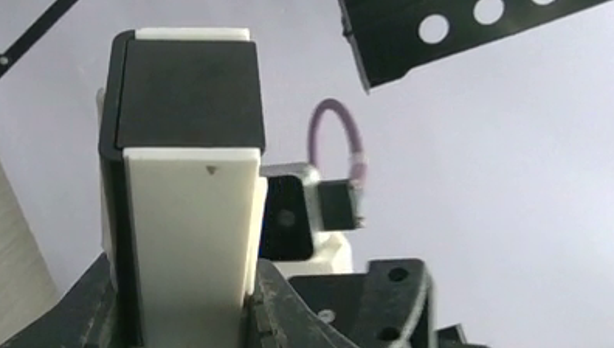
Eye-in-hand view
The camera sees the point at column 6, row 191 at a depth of 774 millimetres.
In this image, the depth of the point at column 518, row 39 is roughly 824 millimetres.
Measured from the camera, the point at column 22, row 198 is 809 millimetres away.
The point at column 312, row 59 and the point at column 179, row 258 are 727 millimetres apart.
